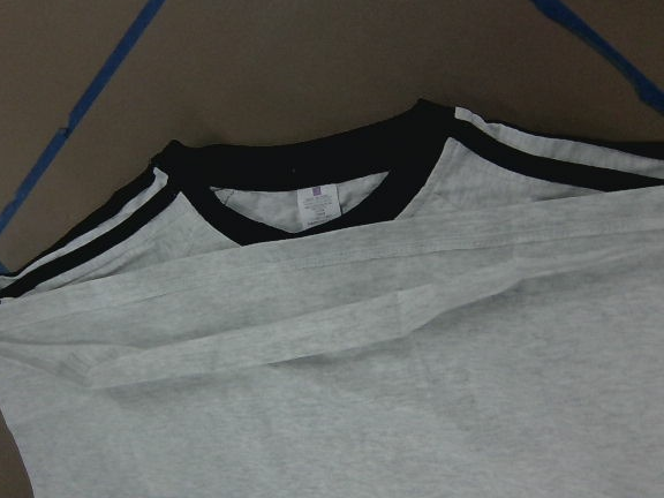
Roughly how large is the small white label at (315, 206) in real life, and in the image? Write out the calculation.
Physical size ≈ 2.6 cm
Endpoints: (298, 210), (338, 202)
Apparent size = √((338 - 298)² + (210 - 202)²) = 41 px
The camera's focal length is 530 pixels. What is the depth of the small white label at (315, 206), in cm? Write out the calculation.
Distance from the camera = focal length × physical size / apparent size = 530 × 2.6 / 41 = 33.6 cm
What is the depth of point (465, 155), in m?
0.305
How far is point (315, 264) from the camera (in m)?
0.336
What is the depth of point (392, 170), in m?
0.316
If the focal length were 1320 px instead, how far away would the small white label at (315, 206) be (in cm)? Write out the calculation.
Distance from the camera = focal length × physical size / apparent size = 1320 × 2.6 / 41 = 83.7 cm
